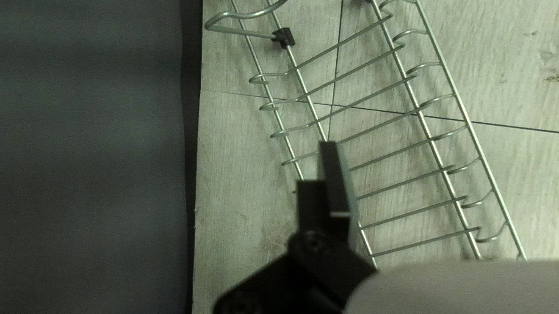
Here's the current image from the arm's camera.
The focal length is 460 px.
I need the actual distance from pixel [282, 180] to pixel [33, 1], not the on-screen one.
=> 10.7 inches
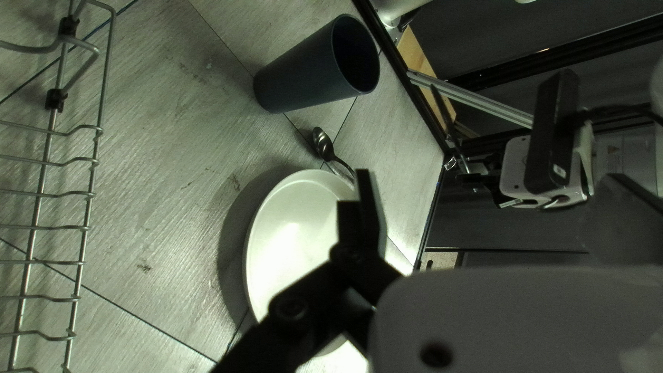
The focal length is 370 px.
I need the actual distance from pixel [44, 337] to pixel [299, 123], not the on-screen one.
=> 15.0 inches
